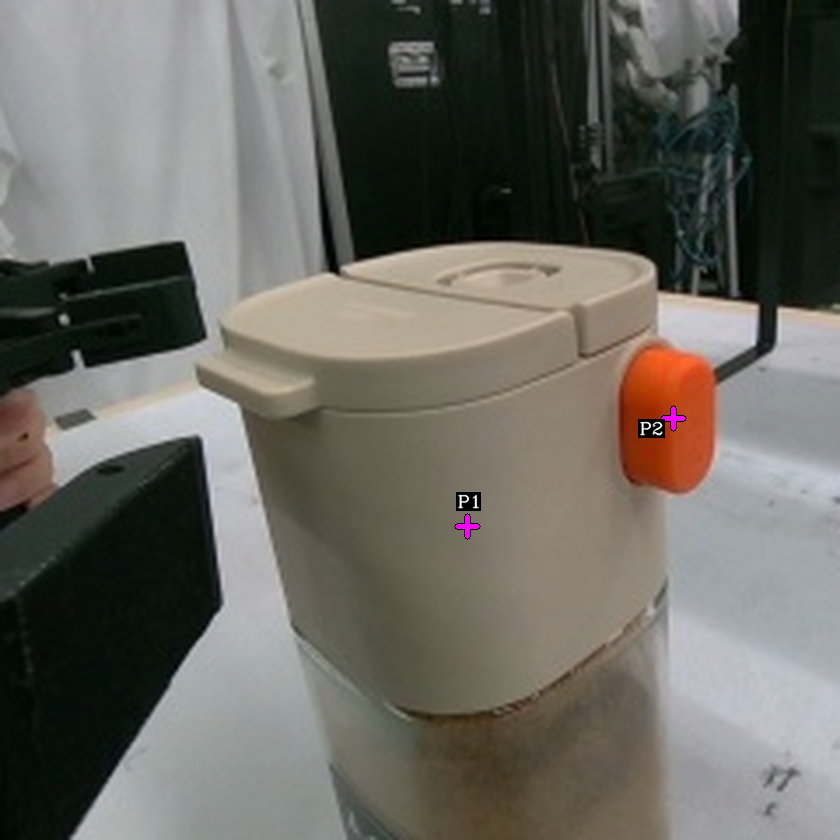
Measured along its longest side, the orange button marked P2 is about 2 cm.
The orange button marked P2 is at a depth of 10 cm.
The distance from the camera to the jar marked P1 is 10 cm.
